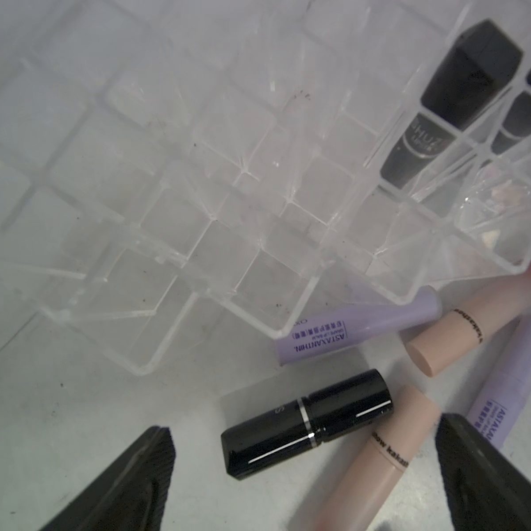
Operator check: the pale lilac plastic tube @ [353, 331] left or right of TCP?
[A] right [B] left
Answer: [A] right
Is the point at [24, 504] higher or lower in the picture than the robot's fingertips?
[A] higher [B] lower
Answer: [B] lower
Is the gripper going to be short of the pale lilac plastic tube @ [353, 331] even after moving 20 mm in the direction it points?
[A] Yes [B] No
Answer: [A] Yes
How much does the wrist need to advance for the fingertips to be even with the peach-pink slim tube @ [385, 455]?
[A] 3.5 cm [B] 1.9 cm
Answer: [B] 1.9 cm
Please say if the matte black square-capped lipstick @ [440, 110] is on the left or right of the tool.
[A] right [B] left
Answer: [A] right
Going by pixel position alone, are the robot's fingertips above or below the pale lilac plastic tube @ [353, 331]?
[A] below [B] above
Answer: [A] below
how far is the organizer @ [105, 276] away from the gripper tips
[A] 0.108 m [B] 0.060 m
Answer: [A] 0.108 m
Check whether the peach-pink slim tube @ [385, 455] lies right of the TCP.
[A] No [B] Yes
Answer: [B] Yes
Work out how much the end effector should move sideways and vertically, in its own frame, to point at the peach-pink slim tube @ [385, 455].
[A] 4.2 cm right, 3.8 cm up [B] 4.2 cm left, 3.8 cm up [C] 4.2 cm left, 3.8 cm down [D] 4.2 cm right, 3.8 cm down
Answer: [D] 4.2 cm right, 3.8 cm down
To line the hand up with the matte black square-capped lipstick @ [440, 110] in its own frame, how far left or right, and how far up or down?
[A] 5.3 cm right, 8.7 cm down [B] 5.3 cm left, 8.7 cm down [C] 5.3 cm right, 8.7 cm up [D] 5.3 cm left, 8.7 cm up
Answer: [C] 5.3 cm right, 8.7 cm up
